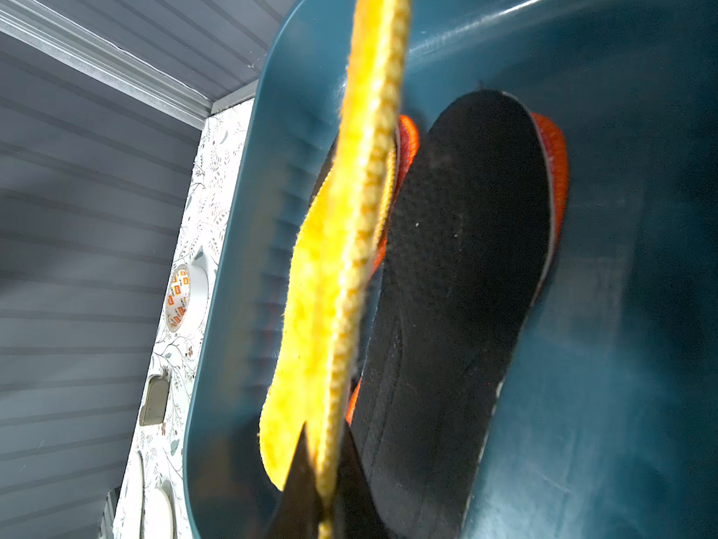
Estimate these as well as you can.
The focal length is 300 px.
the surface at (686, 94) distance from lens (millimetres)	126
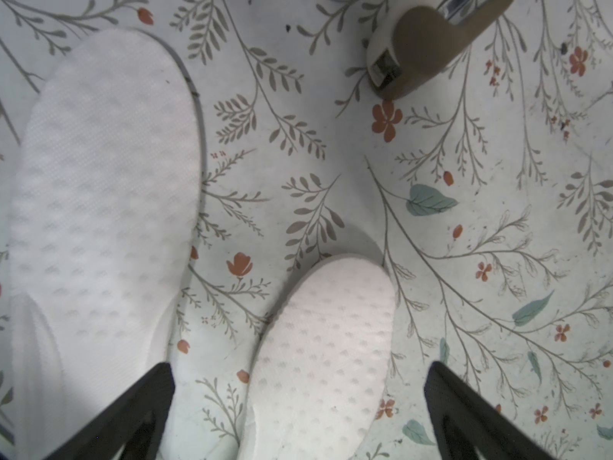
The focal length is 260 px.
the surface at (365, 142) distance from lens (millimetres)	135
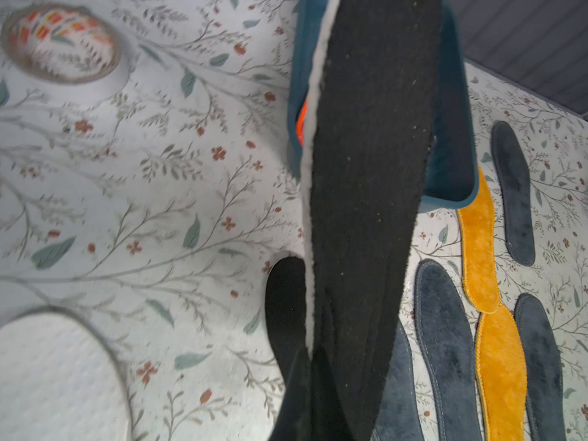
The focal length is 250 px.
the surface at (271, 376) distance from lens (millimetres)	241
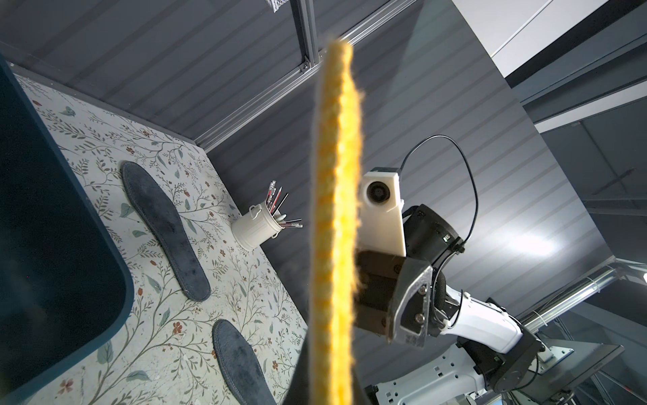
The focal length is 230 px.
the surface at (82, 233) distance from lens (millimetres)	212
